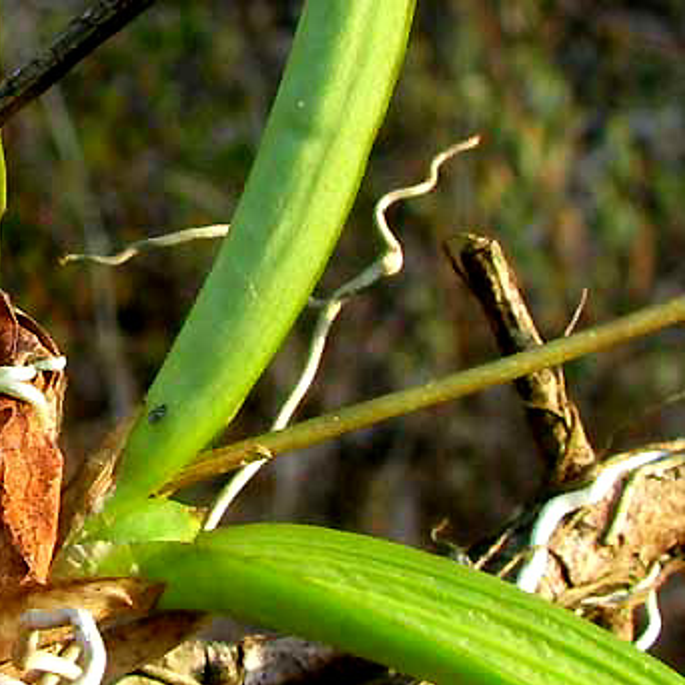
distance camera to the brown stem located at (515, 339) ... 15.2 cm
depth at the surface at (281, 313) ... 13.8 cm
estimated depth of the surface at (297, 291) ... 13.8 cm
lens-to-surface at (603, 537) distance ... 15.5 cm
